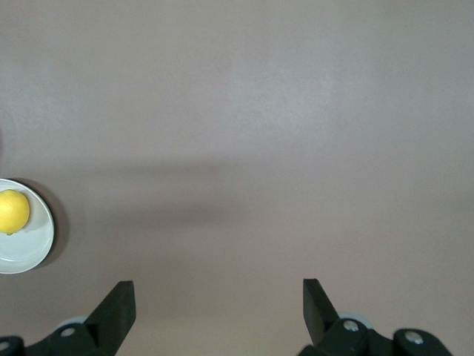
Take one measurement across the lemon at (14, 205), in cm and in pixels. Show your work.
Actual size ≈ 7.9 cm
Edge pixels: (14, 190), (14, 231)
Size in the image = 231 - 190 = 41 px
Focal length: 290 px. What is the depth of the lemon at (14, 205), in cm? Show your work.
Distance from the camera = focal length * actual size / size in the image = 290 * 7.9 / 41 = 55.9 cm
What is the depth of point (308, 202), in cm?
57.9
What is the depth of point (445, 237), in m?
0.590
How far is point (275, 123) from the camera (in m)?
0.552
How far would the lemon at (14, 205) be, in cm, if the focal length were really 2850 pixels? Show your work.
Distance from the camera = focal length * actual size / size in the image = 2850 * 7.9 / 41 = 549.1 cm
